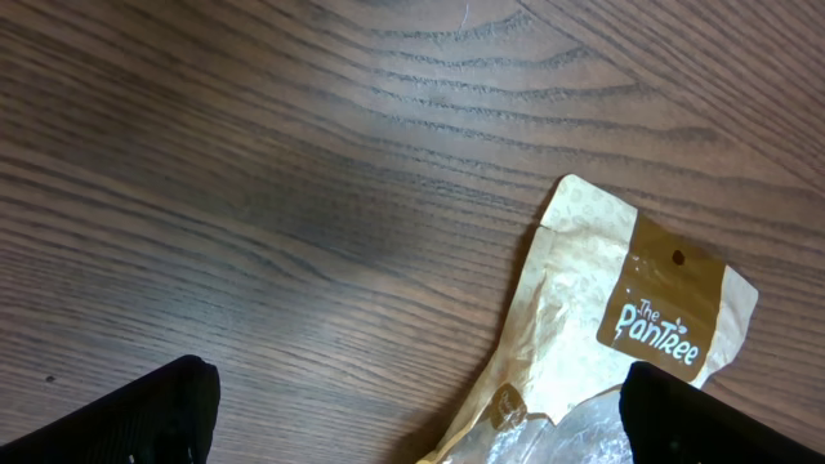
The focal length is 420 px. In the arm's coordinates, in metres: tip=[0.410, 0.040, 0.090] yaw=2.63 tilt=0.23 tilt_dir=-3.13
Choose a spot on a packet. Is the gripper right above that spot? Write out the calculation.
Packet: pixel (625, 298)
Where the gripper would land: (367, 237)
Error right in the picture ≈ 0.116 m
Error up in the picture ≈ -0.030 m
Picture right, in the arm's axes = (cos(yaw), sin(yaw)) = (cos(2.63), sin(2.63)) = (-0.872, 0.490)
Picture up, in the arm's axes = (-sin(yaw), cos(yaw)) = (-0.490, -0.872)
Move = error right · picture right + error up · picture up = 0.116 · (-0.872, 0.490) + (-0.030) · (-0.490, -0.872) = (-0.086, 0.083) m
Goal = tip + move = (0.410, 0.040) + (-0.086, 0.083) = (0.324, 0.123) m
Distance to move = √((-0.086)² + 0.083²) = 0.120 m
Lined up (within 0.02 m)? 0.120 ≥ 0.02, so no
